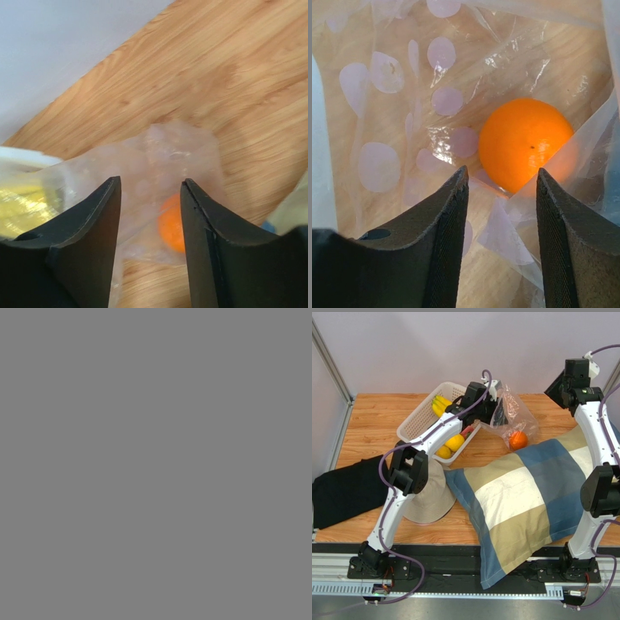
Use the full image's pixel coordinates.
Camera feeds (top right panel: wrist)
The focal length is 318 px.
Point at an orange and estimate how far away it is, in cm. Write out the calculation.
Position in the image: (524, 143)
Edge pixels: (486, 172), (550, 105)
Size in the image = √((550 - 486)² + (172 - 105)²) = 93 px
Actual size ≈ 6.9 cm
Distance from the camera = focal length · actual size / size in the image = 318 · 6.9 / 93 = 23.6 cm
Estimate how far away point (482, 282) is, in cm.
26.5
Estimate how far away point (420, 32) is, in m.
0.257
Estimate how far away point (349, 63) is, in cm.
23.0
